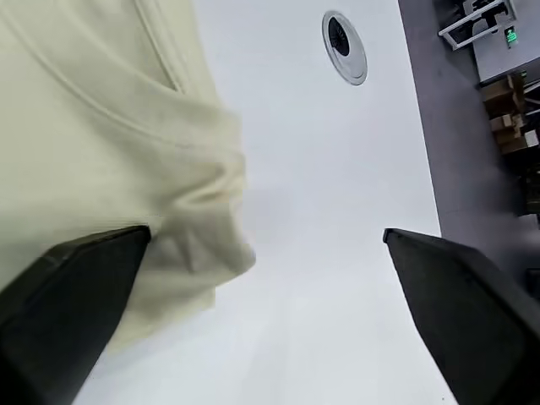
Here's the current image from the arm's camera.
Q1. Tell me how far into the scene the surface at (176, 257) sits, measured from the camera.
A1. From the lens, the surface at (176, 257) is about 0.098 m away.

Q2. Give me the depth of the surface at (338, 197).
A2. The scene depth at the surface at (338, 197) is 0.186 m.

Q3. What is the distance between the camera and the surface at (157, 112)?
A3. From where the picture was taken, the surface at (157, 112) is about 0.101 m away.

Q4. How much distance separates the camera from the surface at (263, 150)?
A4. The surface at (263, 150) appears at a camera distance of 0.143 m.

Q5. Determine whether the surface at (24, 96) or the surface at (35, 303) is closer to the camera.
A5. Of the surface at (24, 96) and the surface at (35, 303), nearest the camera position is the surface at (35, 303).

